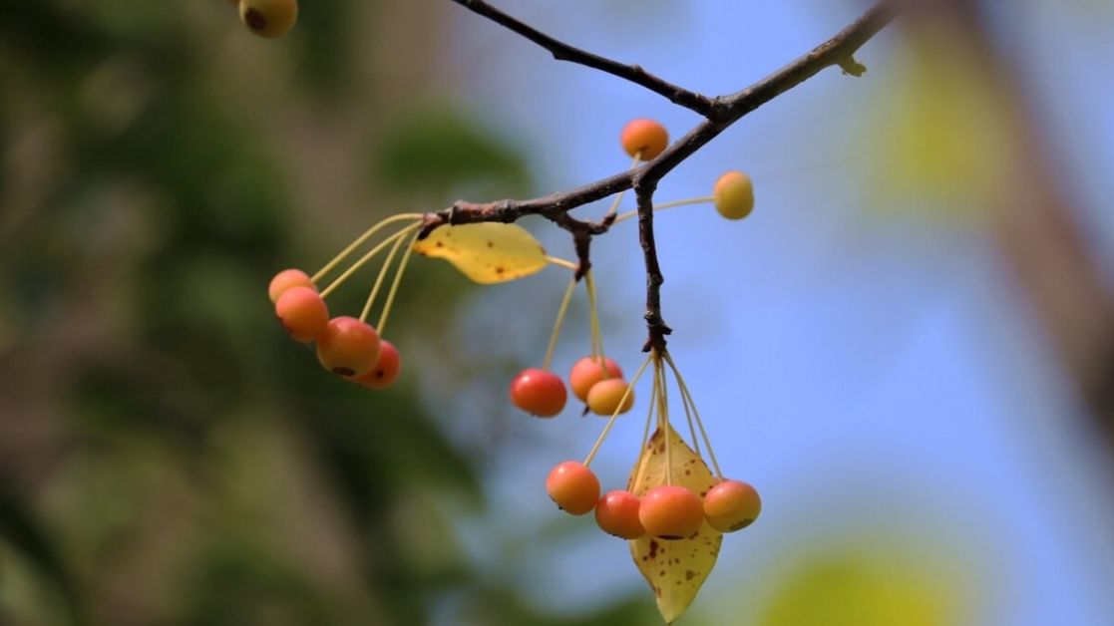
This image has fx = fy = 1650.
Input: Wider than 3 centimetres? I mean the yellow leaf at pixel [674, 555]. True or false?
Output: false
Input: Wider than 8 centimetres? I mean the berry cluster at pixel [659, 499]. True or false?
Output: false
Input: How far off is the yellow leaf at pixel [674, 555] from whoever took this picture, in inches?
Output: about 11.7 inches
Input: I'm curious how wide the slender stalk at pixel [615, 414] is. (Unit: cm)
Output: about 0.1 centimetres
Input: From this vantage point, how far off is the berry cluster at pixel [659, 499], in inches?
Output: about 11.2 inches
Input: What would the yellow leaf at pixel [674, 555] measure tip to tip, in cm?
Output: about 3.4 centimetres
